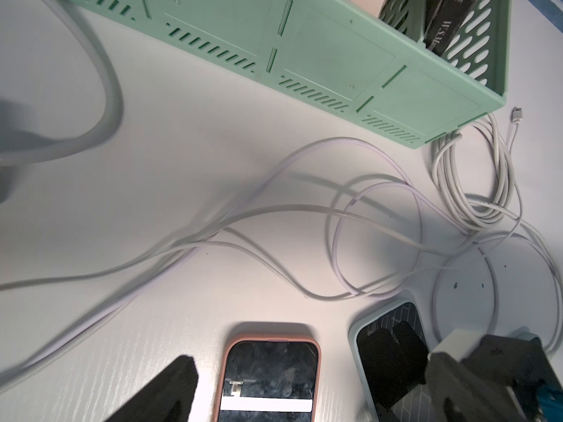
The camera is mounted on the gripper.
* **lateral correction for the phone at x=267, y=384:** left by 32 millimeters
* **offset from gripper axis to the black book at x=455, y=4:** right by 72 millimeters; up by 122 millimeters
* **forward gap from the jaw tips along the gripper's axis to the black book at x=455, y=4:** 94 millimeters
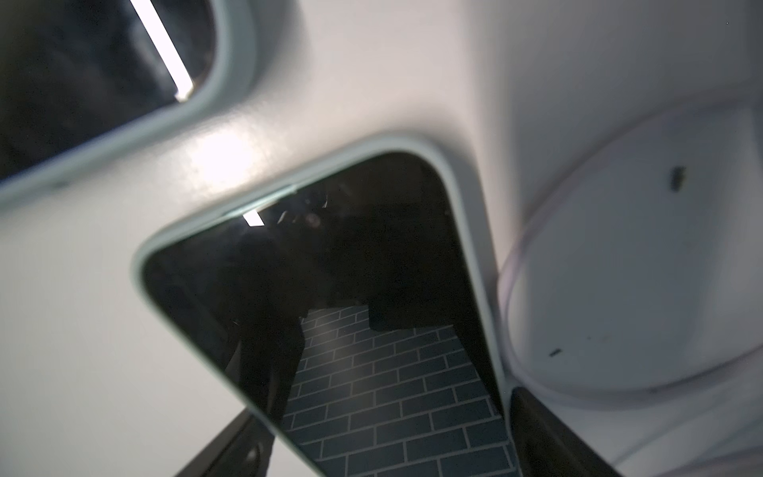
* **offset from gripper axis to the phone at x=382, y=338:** left by 1 millimeter; up by 30 millimeters
